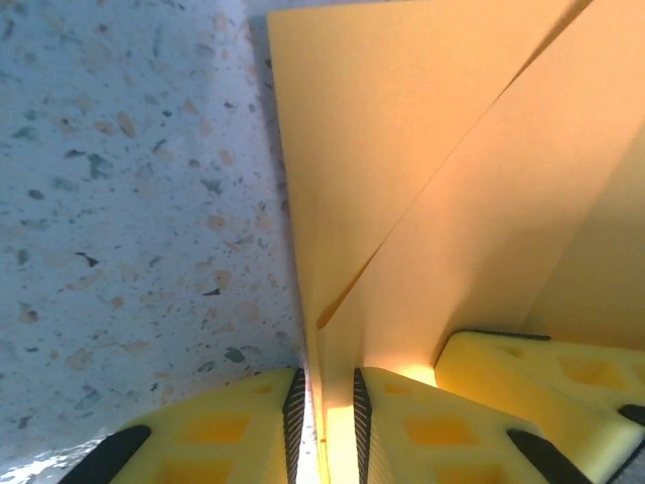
The layered paper plane at column 423, row 182 has a depth from the camera of 3 inches.
The range offset of the point at column 535, row 368 beyond the point at column 17, row 85 is 1 inch.
From where the picture was taken, the point at column 416, row 128 is about 3 inches away.
The estimated depth of the point at column 327, row 155 from the camera is 3 inches.
Depth-wise, of the point at column 354, row 310 and the point at column 608, row 458, the nearer is the point at column 608, row 458.
The depth at the point at column 435, row 59 is 3 inches.
